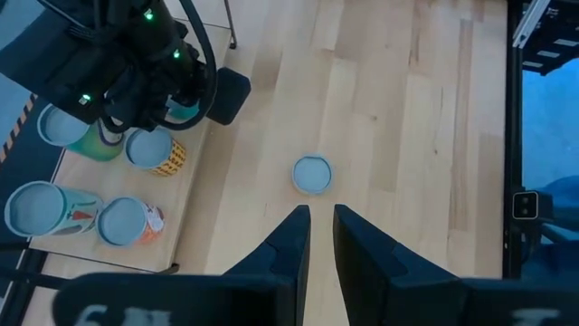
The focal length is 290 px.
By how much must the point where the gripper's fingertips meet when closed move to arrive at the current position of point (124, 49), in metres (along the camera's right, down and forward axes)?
(-0.150, -0.116, 0.132)

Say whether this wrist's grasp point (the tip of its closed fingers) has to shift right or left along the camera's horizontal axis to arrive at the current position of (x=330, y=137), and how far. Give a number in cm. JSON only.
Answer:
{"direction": "right", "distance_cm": 5.7}

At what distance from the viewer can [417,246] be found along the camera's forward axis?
475 mm

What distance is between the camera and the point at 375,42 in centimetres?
55.7

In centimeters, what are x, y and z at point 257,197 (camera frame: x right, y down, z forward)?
(-5.7, 5.2, 48.1)

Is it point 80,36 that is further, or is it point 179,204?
point 179,204

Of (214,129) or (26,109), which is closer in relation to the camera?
(214,129)

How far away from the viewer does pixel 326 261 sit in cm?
46.4

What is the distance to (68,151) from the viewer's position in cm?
44.1

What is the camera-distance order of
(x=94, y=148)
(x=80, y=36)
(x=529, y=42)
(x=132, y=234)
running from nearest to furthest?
(x=80, y=36)
(x=132, y=234)
(x=94, y=148)
(x=529, y=42)

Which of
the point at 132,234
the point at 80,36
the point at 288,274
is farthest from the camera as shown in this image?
the point at 132,234

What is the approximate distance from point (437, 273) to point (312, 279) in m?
0.426

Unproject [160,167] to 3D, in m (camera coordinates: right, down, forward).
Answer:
(-0.178, 0.002, 0.395)

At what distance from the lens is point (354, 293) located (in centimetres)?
7.9

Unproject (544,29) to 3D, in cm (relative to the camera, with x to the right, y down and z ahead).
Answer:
(55.0, -29.8, 63.3)

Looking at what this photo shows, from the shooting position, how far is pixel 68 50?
21.1 cm

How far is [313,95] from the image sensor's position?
0.526m

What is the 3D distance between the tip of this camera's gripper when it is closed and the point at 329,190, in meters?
0.384

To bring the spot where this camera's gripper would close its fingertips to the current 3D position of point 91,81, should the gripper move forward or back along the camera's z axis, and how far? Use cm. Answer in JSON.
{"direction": "forward", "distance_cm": 11.7}

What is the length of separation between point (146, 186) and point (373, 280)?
43.9 centimetres

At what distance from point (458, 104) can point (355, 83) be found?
194mm

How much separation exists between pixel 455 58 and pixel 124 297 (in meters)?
0.658

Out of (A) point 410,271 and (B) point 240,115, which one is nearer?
(A) point 410,271

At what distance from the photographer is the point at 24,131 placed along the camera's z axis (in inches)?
52.74

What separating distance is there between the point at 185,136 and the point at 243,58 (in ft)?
0.620

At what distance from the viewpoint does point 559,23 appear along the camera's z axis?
2.012 feet

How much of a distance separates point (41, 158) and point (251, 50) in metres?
1.324
